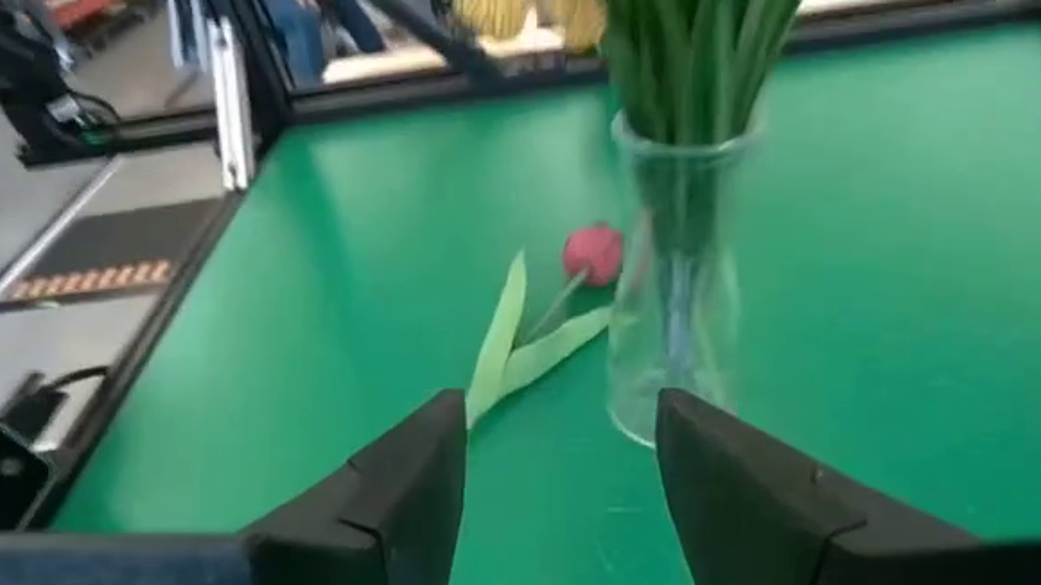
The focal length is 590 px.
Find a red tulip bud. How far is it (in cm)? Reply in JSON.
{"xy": [593, 248], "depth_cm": 33.7}
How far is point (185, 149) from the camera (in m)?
0.608
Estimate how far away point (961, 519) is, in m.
0.223
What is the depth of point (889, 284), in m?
0.320
